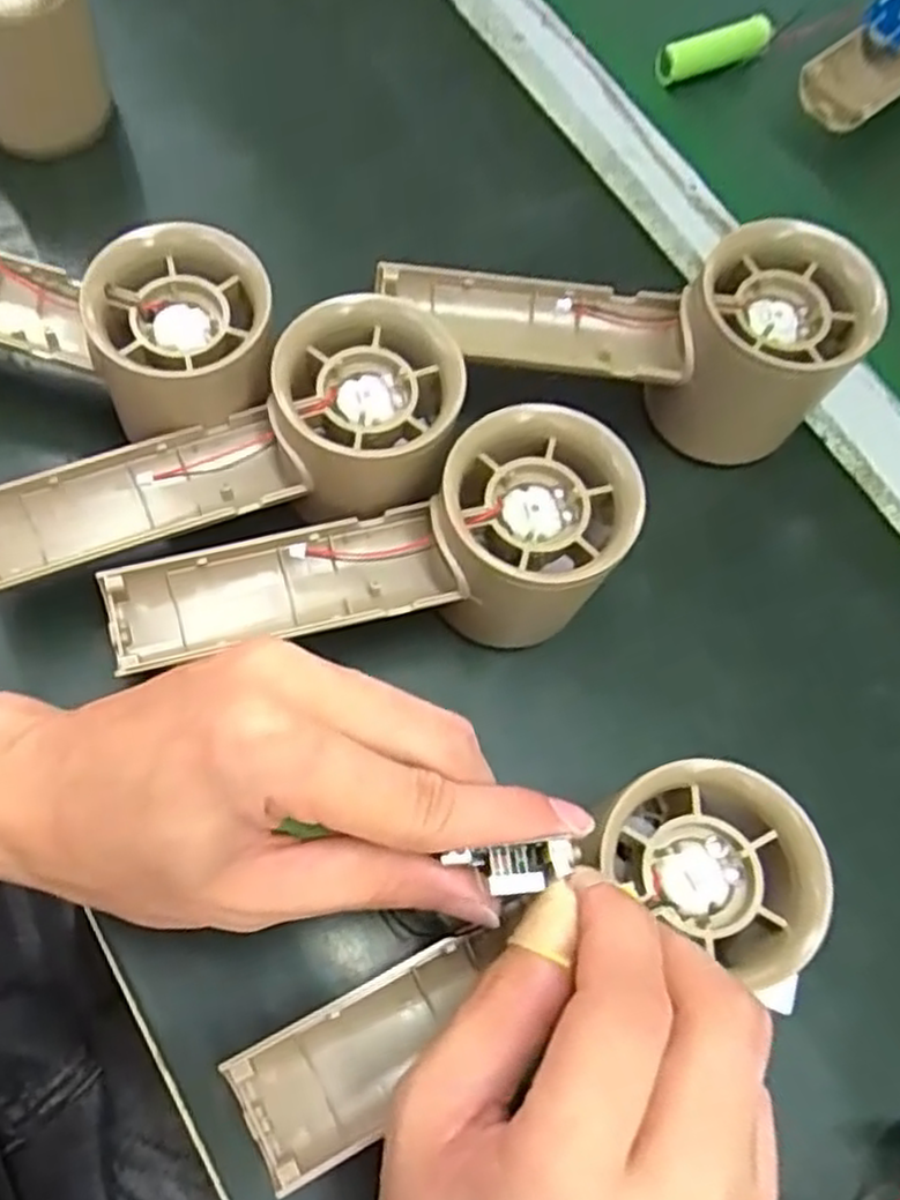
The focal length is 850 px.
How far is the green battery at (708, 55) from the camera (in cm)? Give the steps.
Opposite edges: (656, 69), (775, 31)
Physical span ≈ 5.4 cm
Span in pixels = √((775 - 656)² + (69 - 31)²) = 125 px
Depth = focal length × physical span / span in pixels = 850 × 5.4 / 125 = 36.7 cm
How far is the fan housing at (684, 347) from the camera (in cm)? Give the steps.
Opposite edges: (378, 291), (844, 238)
Physical span ≈ 16.0 cm
Span in pixels = √((844 - 378)² + (291 - 238)²) = 469 px
Depth = focal length × physical span / span in pixels = 850 × 16.0 / 469 = 29.0 cm
